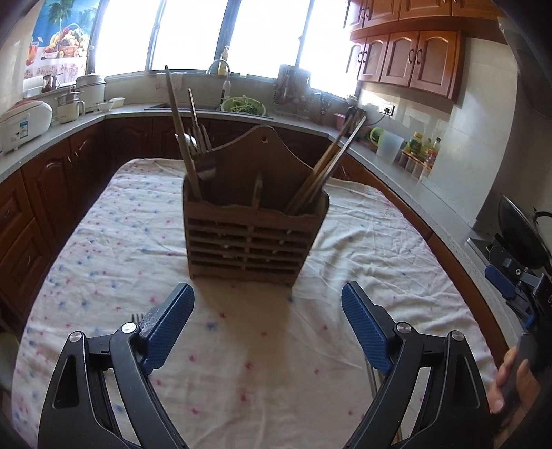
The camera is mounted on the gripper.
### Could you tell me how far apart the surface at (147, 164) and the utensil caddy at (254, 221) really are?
41.9 centimetres

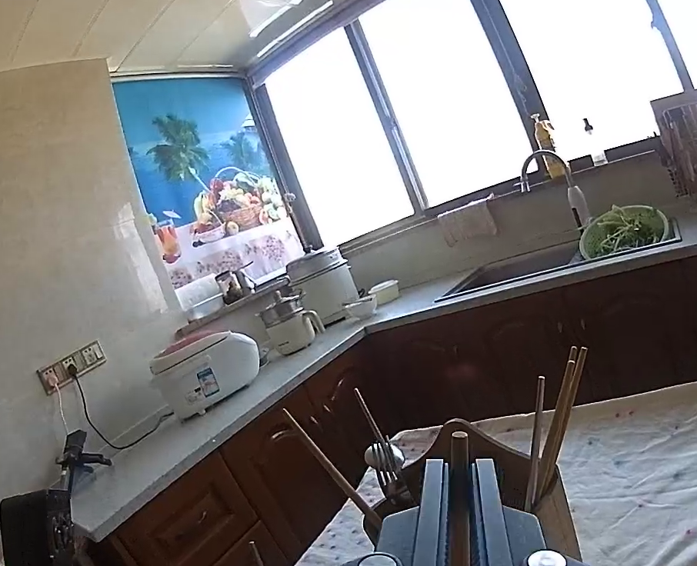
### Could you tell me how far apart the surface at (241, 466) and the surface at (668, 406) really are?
102.8 centimetres

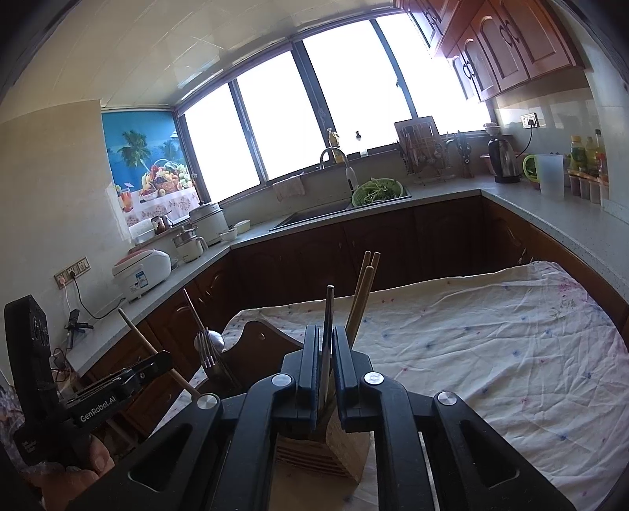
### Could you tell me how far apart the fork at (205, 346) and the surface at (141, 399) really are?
89.7 centimetres

